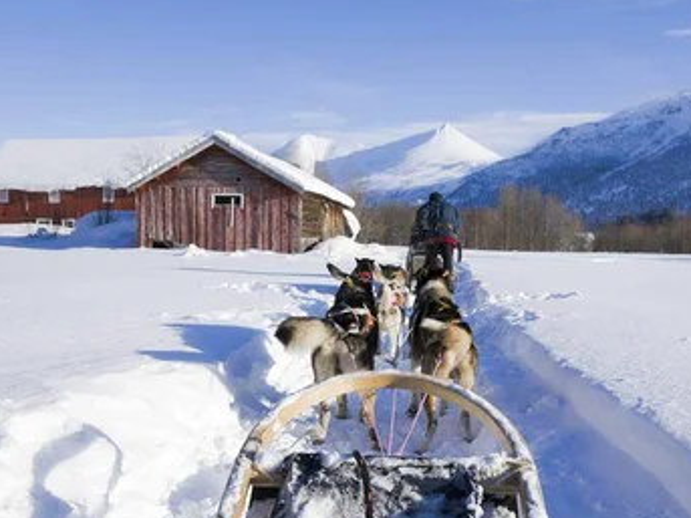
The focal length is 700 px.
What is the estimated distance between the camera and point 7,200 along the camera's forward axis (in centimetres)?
5064

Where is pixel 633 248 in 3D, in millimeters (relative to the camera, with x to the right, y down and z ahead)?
(29934, -1078, 72043)

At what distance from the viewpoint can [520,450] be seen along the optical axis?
2662 millimetres

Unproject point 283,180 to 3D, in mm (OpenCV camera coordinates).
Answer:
(-2328, -2973, 26464)

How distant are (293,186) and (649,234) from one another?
60.5 metres

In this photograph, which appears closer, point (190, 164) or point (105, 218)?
point (190, 164)

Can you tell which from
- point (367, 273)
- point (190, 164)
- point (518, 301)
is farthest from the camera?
point (190, 164)

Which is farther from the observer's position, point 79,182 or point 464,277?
point 79,182

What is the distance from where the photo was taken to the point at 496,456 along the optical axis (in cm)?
262

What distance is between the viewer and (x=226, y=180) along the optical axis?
27.0m

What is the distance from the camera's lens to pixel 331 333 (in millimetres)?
5742

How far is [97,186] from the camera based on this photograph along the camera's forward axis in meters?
49.2

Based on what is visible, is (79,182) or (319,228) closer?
(319,228)

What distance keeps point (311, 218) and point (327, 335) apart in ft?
78.0

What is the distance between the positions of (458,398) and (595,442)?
2130 mm

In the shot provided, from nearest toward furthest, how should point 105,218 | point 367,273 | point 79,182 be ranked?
point 367,273 → point 105,218 → point 79,182

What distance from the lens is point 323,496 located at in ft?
8.53

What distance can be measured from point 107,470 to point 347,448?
1705 millimetres

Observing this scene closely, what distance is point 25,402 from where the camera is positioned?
4.36 metres

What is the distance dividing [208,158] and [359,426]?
75.1 ft

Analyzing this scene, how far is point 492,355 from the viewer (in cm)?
819

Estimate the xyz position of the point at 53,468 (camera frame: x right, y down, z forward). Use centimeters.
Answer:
(-148, 106, 371)

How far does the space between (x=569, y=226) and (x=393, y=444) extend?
76150mm
